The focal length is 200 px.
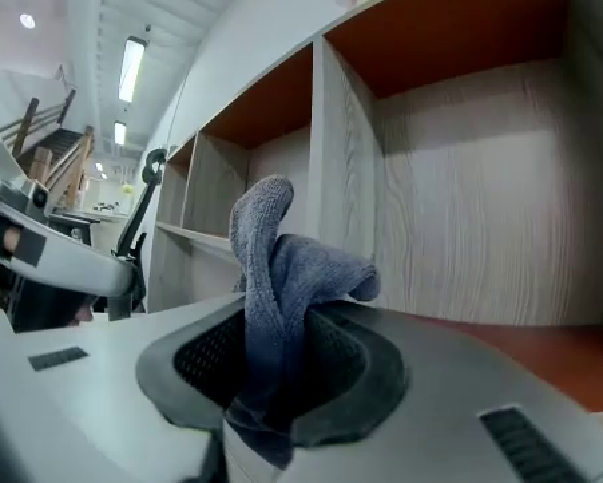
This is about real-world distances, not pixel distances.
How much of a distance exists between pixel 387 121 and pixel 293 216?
0.202 m

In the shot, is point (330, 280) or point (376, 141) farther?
point (376, 141)

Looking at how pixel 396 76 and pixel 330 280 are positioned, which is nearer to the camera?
pixel 330 280

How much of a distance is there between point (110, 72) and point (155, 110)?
0.954 metres

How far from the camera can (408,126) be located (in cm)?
21.1

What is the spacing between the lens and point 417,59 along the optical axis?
147 mm

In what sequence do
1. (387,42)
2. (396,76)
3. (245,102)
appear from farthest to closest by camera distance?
(245,102)
(396,76)
(387,42)

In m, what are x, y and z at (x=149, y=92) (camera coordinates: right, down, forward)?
(-2.156, -2.015, 1.868)

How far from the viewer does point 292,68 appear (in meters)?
0.178

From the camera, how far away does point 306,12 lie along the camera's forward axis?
0.304 meters

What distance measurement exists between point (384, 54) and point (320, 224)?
0.631 ft

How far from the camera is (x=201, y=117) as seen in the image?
72.7 cm

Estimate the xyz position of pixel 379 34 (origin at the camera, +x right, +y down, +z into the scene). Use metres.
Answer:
(0.081, -0.186, 0.123)

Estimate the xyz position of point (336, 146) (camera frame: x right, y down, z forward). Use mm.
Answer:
(29, -75, 150)

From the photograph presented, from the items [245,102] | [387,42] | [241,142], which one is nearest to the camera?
[387,42]

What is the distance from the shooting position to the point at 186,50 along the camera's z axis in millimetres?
1305

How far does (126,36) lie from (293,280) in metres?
2.813

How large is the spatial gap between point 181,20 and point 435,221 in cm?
239.4

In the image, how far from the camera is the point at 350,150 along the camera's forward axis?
0.553 feet

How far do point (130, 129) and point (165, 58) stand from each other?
2.182 metres

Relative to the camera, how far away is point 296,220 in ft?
1.080

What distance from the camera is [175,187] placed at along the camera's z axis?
0.565m

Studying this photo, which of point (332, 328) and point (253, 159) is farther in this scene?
point (253, 159)
